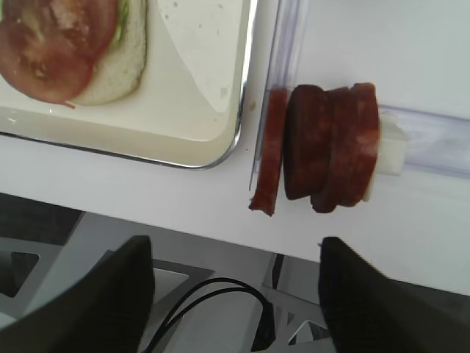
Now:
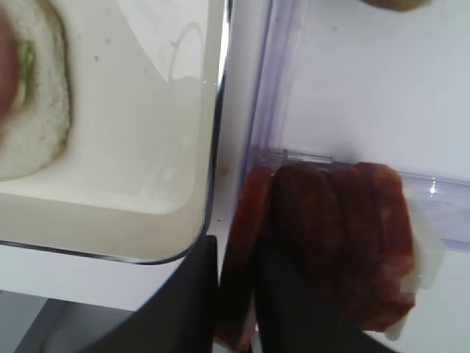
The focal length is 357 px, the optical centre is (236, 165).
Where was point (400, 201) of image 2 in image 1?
[373, 99]
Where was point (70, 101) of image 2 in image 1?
[145, 49]
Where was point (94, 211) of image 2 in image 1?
[154, 137]
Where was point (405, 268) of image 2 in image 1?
[373, 139]
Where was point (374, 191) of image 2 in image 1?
[355, 94]
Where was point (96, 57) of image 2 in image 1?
[166, 16]
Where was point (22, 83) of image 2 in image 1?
[119, 27]
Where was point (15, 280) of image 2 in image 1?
[88, 199]
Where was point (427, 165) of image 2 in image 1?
[408, 100]
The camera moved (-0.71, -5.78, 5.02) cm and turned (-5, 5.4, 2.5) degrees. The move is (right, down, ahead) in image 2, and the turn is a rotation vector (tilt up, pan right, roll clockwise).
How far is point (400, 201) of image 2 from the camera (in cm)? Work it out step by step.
In image 1: (373, 99)
Lens distortion: small
Without the rotation = (373, 99) rotated by (5, -5.4, -2.5) degrees = (334, 64)
Shift in y = 64 - 201 = -137 px
Pixels from centre = 64 - 165 = -101 px
Depth = (focal length * move down - pixels from centre * move ahead) / shift = (357 * (-5.78) - (-101) * 5.02) / (-137) = (-2063.46 - (-507.02)) / (-137) = -1556.44 / (-137) = 11.4 cm
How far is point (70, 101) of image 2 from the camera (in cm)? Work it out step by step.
In image 1: (145, 49)
Lens distortion: small
Without the rotation = (145, 49) rotated by (5, -5.4, -2.5) degrees = (98, 14)
Shift in y = 14 - 101 = -87 px
Pixels from centre = 14 - 165 = -151 px
Depth = (focal length * move down - pixels from centre * move ahead) / shift = (357 * (-5.78) - (-151) * 5.02) / (-87) = (-2063.46 - (-758.02)) / (-87) = -1305.44 / (-87) = 15.0 cm
